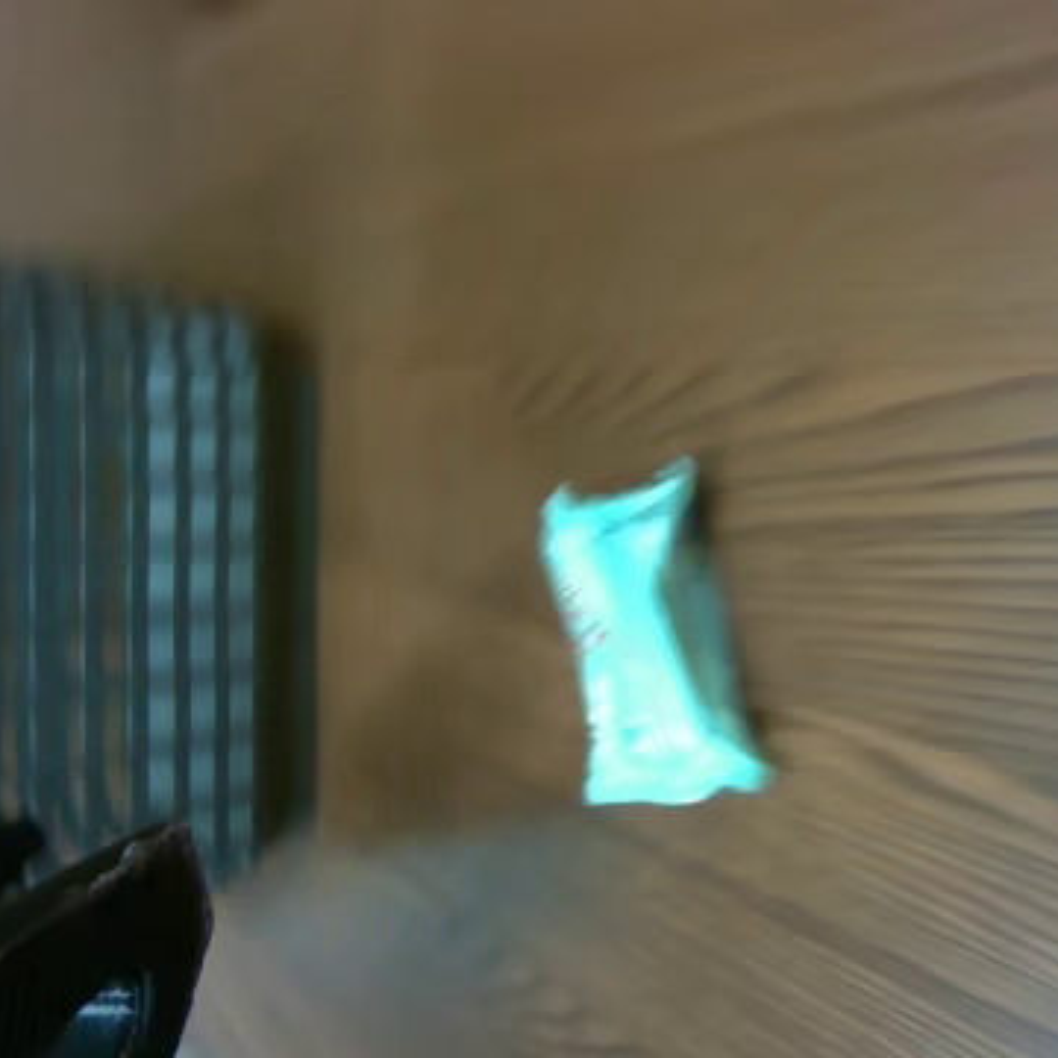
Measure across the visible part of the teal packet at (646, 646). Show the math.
Real span: about 11.9 cm
Endpoints: (614, 496), (681, 803)
Span in the image = sqrt((681 - 614)^2 + (803 - 496)^2) = 314 px
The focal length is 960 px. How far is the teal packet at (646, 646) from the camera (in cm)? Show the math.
Distance from the camera = focal length * real span / span in the image = 960 * 11.9 / 314 = 36.4 cm
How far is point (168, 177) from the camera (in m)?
0.766
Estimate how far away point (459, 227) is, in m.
0.478
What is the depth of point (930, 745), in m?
0.301
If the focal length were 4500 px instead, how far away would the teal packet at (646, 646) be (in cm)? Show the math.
Distance from the camera = focal length * real span / span in the image = 4500 * 11.9 / 314 = 170.5 cm
